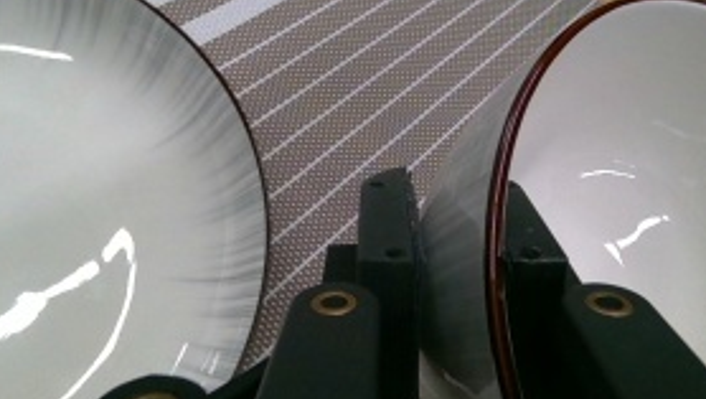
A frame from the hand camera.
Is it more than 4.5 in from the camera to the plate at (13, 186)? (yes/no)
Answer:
Yes
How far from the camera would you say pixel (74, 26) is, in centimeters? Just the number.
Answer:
18.2
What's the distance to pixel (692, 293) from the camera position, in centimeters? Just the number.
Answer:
15.6
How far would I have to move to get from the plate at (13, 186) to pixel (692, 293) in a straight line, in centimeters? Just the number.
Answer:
20.5
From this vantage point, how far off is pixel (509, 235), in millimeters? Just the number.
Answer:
79
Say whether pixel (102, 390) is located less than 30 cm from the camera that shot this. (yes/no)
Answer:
Yes
